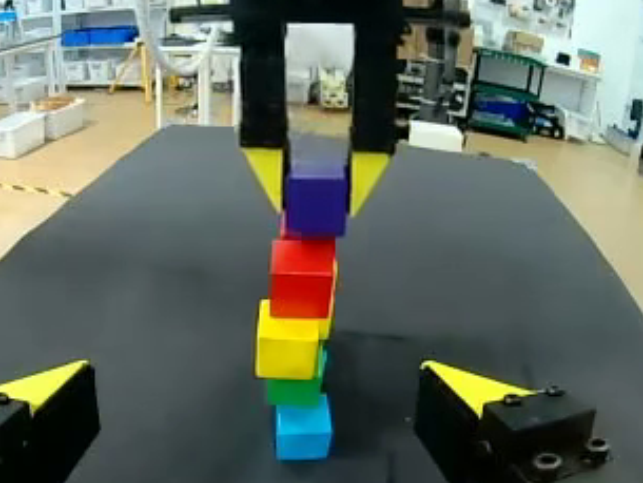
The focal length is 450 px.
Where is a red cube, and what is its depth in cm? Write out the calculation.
Position in the image: (304, 260)
Edges: (302, 241), (302, 317)
Size in pixels = 317 − 241 = 76 px
Physical size ≈ 3.9 cm
Depth = focal length × physical size / size in pixels = 450 × 3.9 / 76 = 23.1 cm
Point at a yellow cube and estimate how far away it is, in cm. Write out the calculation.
Position in the image: (285, 342)
Edges: (258, 338), (318, 346)
Size in pixels = √((318 − 258)² + (346 − 338)²) = 61 px
Physical size ≈ 3.0 cm
Depth = focal length × physical size / size in pixels = 450 × 3.0 / 61 = 22.1 cm
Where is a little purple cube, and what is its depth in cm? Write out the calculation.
Position in the image: (317, 180)
Edges: (285, 197), (348, 197)
Size in pixels = 348 − 285 = 63 px
Physical size ≈ 3.0 cm
Depth = focal length × physical size / size in pixels = 450 × 3.0 / 63 = 21.4 cm
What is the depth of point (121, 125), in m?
3.445
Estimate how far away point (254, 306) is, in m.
0.365
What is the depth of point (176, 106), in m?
3.694
